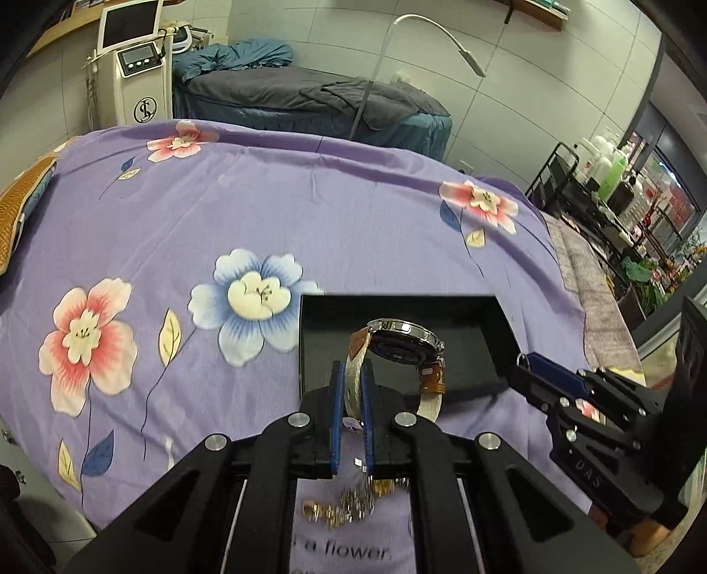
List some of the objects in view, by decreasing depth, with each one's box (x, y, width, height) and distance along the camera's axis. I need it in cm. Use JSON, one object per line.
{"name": "grey blanket", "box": [182, 67, 267, 63], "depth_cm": 78.5}
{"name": "black tray", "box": [299, 295, 220, 114], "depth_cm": 26.4}
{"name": "gold and silver jewelry", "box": [302, 467, 107, 62], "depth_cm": 16.3}

